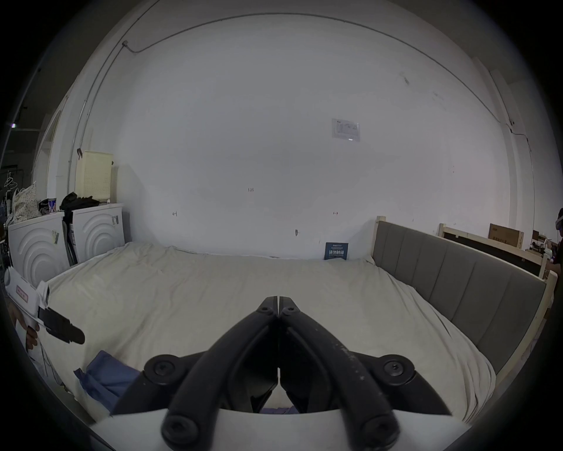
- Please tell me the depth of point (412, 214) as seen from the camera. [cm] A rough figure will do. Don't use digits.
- One hundred twelve centimetres
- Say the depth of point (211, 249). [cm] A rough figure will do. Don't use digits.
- One hundred twenty centimetres
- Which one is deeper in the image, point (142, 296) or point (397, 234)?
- Point (397, 234)
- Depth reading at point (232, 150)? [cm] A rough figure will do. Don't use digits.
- One hundred nine centimetres
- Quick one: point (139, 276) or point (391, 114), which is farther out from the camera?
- Point (391, 114)
